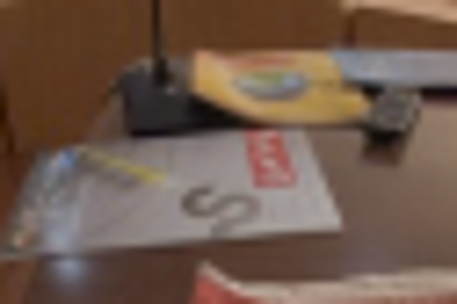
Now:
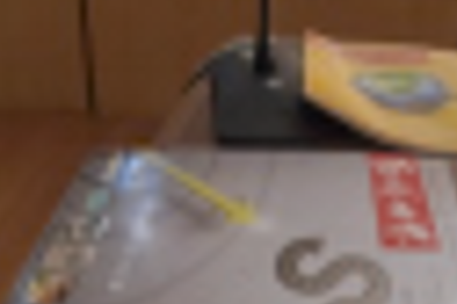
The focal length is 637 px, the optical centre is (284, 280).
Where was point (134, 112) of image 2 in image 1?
[48, 146]
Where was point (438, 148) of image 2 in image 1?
[299, 122]
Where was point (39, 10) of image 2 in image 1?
out of view
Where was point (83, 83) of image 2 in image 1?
out of view
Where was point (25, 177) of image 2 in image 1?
out of view
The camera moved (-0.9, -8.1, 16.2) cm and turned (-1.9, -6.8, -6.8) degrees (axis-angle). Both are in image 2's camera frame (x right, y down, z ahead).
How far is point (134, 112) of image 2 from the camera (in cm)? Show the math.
Same point in image 1: (48, 146)
Lens distortion: too large to triangulate
Depth by eye ≈ 277.4 cm
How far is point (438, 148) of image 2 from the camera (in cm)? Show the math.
Same point in image 1: (299, 122)
Lens distortion: too large to triangulate
Depth by eye ≈ 50.7 cm
